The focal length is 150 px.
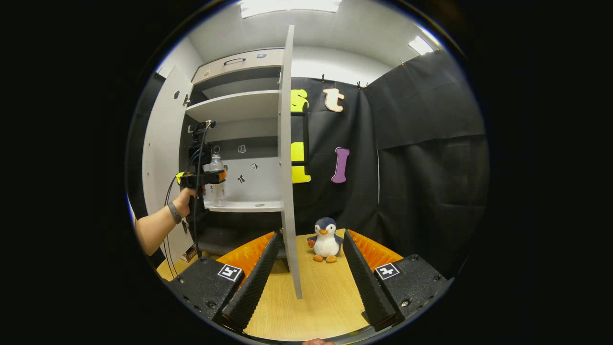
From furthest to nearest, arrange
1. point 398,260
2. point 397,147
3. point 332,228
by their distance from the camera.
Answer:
point 397,147 → point 332,228 → point 398,260

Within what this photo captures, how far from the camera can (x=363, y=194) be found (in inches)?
41.27

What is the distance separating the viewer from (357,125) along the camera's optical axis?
0.994 meters

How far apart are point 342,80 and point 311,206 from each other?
124.0 cm

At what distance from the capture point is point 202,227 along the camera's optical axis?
599 mm

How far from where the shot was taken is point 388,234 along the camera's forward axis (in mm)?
950

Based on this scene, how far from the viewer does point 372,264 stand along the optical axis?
3.20 inches

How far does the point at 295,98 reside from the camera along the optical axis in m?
0.849

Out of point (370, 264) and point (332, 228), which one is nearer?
point (370, 264)

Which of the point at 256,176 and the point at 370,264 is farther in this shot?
the point at 256,176

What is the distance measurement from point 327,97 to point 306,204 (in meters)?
0.914

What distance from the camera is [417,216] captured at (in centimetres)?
70.8

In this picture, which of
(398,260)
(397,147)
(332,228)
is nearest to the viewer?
(398,260)

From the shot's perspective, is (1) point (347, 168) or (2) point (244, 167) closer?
(2) point (244, 167)

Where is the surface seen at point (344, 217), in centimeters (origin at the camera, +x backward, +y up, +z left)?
(-104.7, -28.8, -28.1)

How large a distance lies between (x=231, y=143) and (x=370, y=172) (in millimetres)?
972

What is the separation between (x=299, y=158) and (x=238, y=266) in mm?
855

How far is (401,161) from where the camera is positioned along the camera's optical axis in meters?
0.819

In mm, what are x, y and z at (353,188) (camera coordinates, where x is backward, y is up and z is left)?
(-1031, -33, -344)

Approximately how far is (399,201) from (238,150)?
109.1cm

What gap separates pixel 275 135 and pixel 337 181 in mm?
545

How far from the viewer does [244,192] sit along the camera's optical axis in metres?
0.709

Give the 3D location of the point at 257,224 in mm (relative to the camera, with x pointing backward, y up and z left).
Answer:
(-766, -265, 279)
